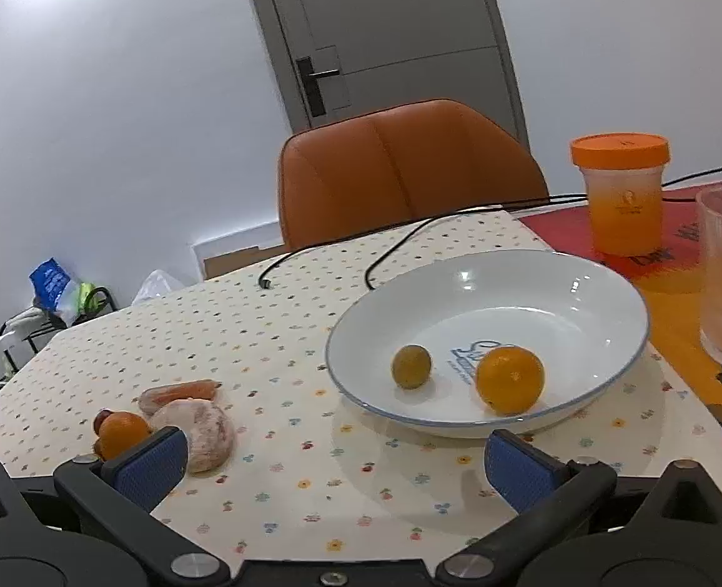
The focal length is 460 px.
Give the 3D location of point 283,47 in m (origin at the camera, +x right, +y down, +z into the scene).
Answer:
(-0.280, -0.936, 1.582)

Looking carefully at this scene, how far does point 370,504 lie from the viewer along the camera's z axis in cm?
22.3

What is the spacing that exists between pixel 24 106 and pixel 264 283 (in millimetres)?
1898

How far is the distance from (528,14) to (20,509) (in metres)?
1.71

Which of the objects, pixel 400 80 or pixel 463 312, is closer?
pixel 463 312

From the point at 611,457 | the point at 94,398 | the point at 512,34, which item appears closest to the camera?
the point at 611,457

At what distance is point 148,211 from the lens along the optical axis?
5.911 ft

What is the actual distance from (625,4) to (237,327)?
107.6 cm

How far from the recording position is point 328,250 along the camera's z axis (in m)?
0.62

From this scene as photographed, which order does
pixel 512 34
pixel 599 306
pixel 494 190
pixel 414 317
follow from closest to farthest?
pixel 599 306
pixel 414 317
pixel 494 190
pixel 512 34

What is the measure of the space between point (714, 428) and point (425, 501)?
0.534 feet

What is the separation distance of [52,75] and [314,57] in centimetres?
114.8

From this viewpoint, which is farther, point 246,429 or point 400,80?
point 400,80

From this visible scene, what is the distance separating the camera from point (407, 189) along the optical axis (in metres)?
0.81

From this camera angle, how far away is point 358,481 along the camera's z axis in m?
0.24

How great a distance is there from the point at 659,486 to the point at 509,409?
17.3 cm

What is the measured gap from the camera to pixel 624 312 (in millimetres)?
265

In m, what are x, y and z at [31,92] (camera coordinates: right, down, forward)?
(-1.436, -0.927, 1.555)

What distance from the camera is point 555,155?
5.022 ft

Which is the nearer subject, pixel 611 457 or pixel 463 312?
pixel 611 457

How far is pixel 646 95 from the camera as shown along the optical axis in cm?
88.1

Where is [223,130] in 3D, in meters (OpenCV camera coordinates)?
(-0.529, -0.644, 1.700)

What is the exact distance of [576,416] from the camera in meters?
0.24
